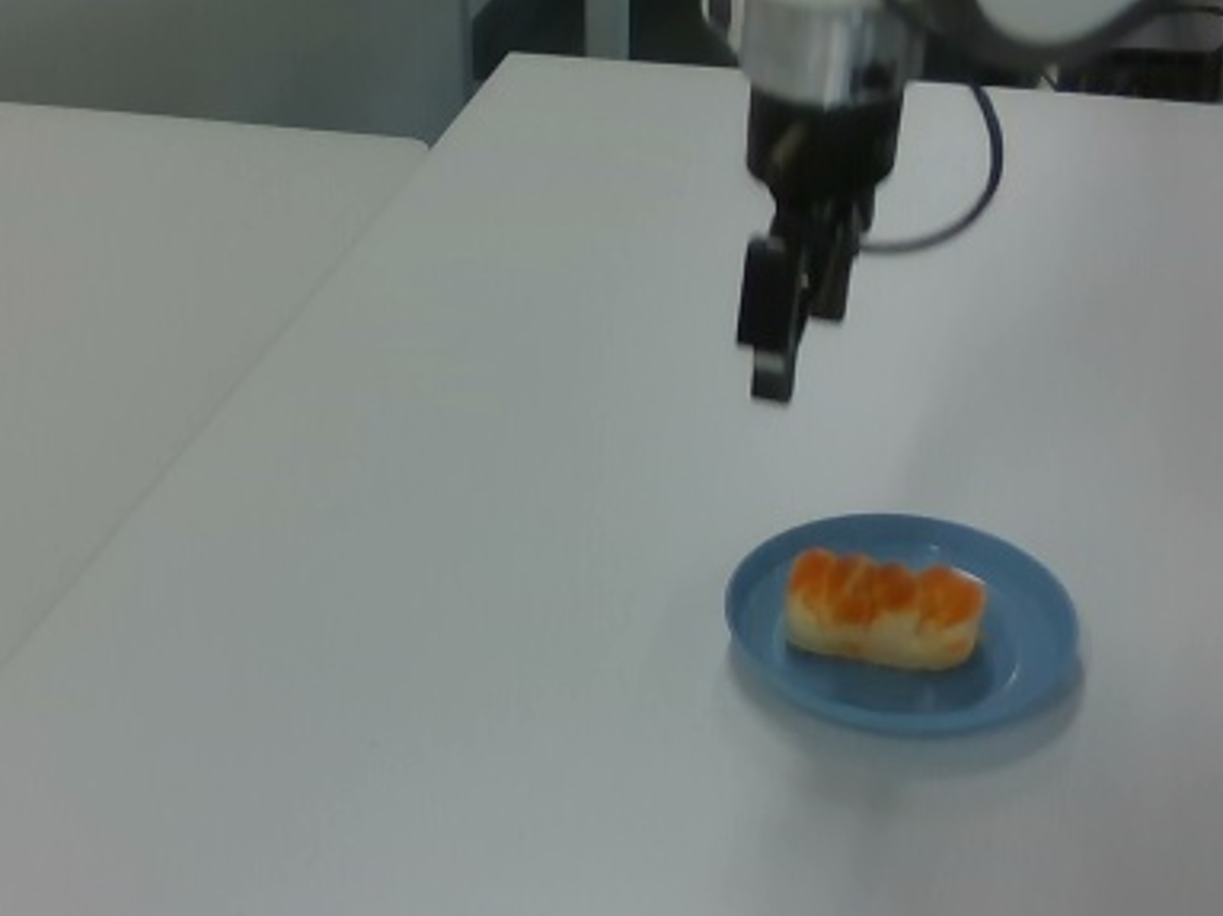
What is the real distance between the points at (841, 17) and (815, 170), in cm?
8.1
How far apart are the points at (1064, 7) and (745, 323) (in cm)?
23.5
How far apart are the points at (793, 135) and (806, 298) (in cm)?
8.5
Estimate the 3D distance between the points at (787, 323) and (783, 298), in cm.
1.3
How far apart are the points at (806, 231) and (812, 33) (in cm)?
10.3
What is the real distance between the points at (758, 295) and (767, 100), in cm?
9.4
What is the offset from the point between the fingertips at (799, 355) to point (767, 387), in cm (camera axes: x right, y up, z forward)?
-2.6, -2.2, -4.4
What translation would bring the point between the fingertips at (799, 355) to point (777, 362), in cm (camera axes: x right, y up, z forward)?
-2.4, -1.0, -5.8
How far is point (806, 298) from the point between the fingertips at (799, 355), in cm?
7.6
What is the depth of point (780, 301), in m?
0.966
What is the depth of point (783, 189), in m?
0.969
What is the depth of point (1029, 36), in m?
0.809
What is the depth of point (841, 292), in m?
1.078
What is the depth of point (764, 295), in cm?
96.9
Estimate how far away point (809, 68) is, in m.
0.920
